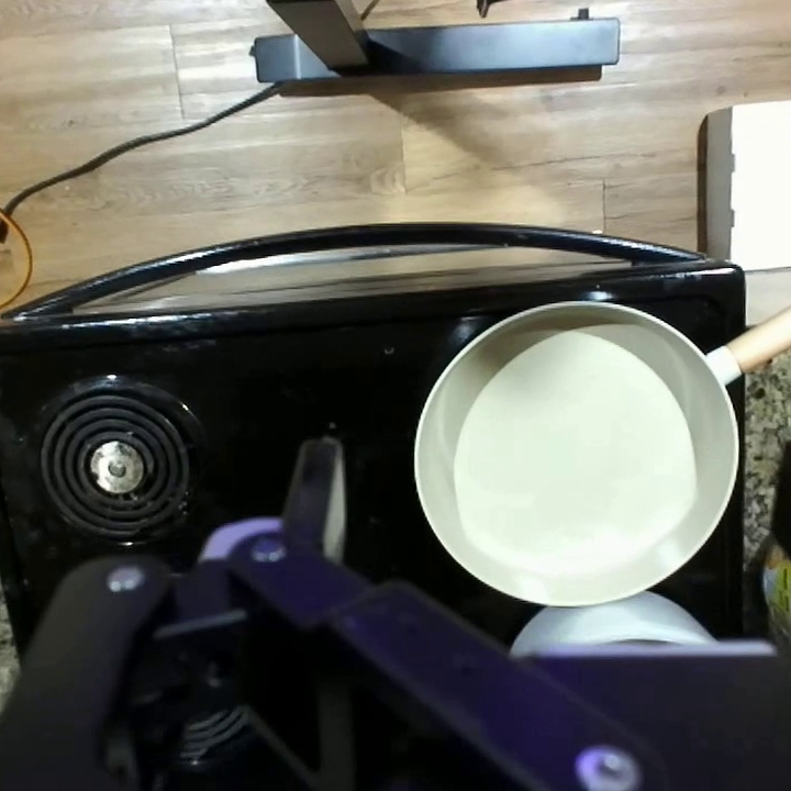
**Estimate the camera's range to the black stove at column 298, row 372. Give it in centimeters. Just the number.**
77

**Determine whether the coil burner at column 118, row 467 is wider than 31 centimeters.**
no

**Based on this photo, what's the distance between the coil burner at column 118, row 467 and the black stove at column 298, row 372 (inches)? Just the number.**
8

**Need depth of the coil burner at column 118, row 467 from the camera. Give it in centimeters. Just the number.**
79

